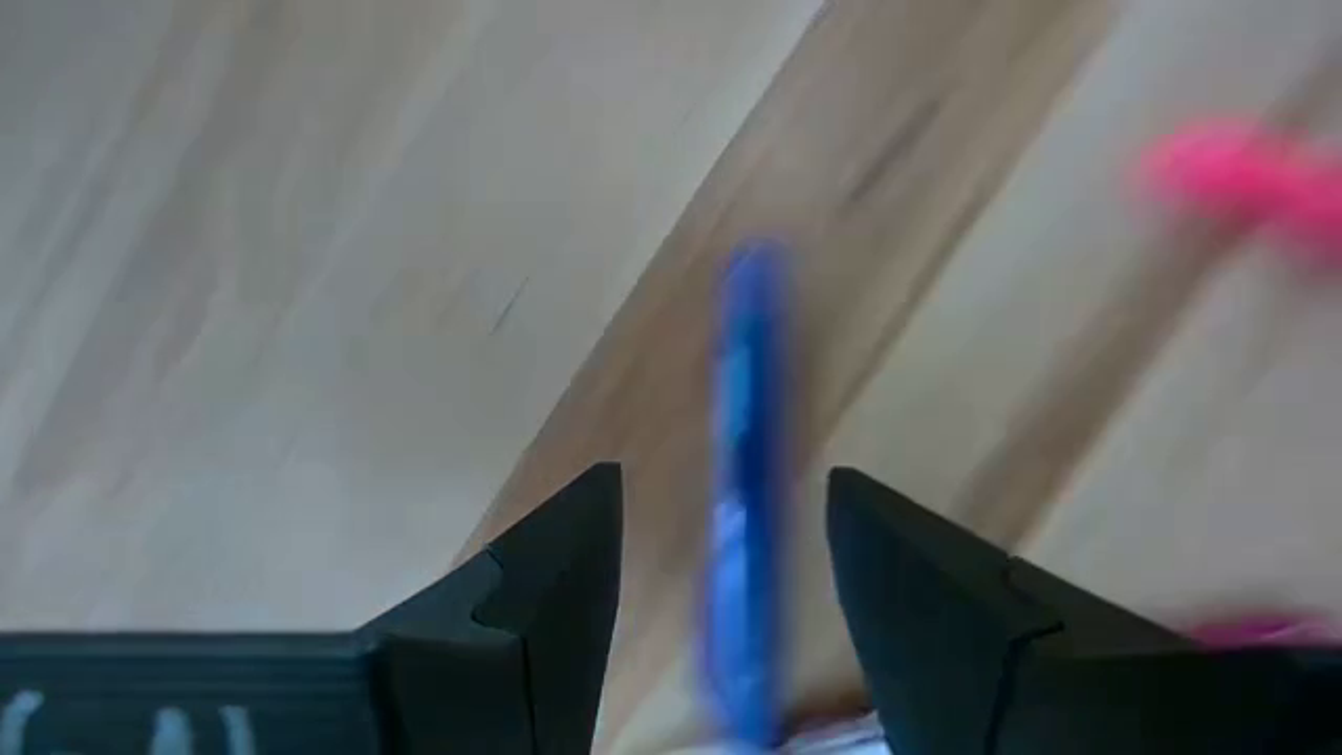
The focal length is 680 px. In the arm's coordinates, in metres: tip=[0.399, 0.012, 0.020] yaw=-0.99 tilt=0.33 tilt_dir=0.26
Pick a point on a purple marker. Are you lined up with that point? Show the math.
Purple marker: pixel (745, 462)
Where the gripper would land: (729, 492)
Error right in the image ~ 0.002 m
Error up in the image ~ 0.006 m
Image right, in the arm's axes = (cos(yaw), sin(yaw)) = (cos(-0.99), sin(-0.99)) = (0.549, -0.836)
Image up, in the arm's axes = (-sin(yaw), cos(yaw)) = (0.836, 0.549)
Move = error right * image right + error up * image up = 0.002 * (0.549, -0.836) + 0.006 * (0.836, 0.549) = (0.006, 0.002) m
Target = tip + move = (0.399, 0.012) + (0.006, 0.002) = (0.405, 0.014) m
Length of the move = sqrt(0.006**2 + 0.002**2) = 0.006 m
Lined up (within 0.02 m)? 0.006 < 0.02, so yes
